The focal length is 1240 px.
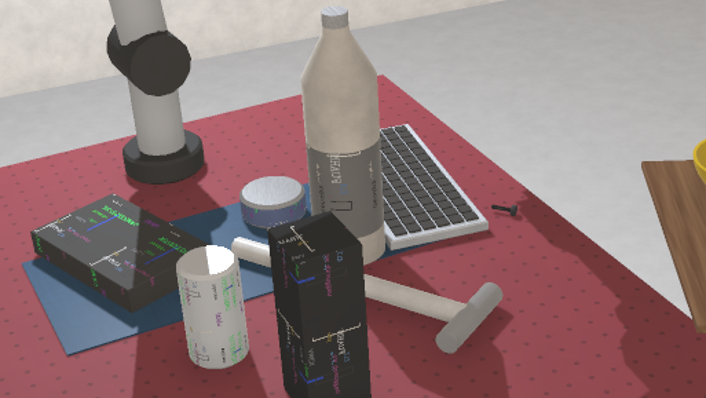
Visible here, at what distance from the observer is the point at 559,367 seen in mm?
1314

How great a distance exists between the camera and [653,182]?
1.140m

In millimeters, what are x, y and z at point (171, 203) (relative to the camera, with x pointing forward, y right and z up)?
(1671, -244, -6)

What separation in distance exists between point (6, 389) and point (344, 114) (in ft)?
1.564

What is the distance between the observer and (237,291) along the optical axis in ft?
4.307

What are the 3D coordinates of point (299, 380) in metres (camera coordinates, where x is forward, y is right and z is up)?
(1.246, -0.054, -0.183)

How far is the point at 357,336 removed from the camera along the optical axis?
48.16 inches

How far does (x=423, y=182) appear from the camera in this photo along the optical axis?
64.78 inches

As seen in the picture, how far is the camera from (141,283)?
1.438 m

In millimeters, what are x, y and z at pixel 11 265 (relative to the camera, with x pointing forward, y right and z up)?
(1556, -428, -83)

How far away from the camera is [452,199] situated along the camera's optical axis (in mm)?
1602

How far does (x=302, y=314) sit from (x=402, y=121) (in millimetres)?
713

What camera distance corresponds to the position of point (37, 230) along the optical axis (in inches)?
61.25

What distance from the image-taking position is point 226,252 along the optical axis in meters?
1.320
